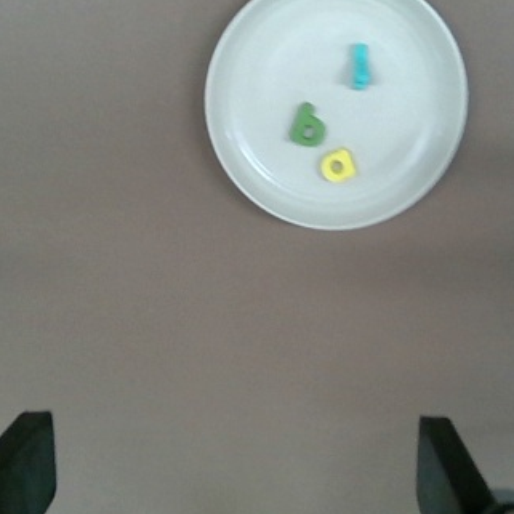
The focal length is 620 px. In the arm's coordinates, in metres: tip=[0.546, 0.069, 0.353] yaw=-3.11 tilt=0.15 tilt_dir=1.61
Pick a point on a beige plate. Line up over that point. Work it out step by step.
Beige plate: at (247, 162)
Going straight down, the gripper lands at: (263, 164)
Error right in the picture ≈ -0.013 m
Error up in the picture ≈ 0.001 m
Picture right, in the arm's axes = (cos(yaw), sin(yaw)) = (cos(-3.11), sin(-3.11)) = (-1.000, -0.032)
Picture up, in the arm's axes = (-sin(yaw), cos(yaw)) = (0.032, -1.000)
Move = error right · picture right + error up · picture up = -0.013 · (-1.000, -0.032) + 0.001 · (0.032, -1.000) = (0.013, -0.001) m
New position = tip + move = (0.546, 0.069) + (0.013, -0.001) = (0.559, 0.068) m
Distance to move = √(0.013² + (-0.001)²) = 0.013 m
Already lined up (within 0.02 m)? 0.013 < 0.02, so yes
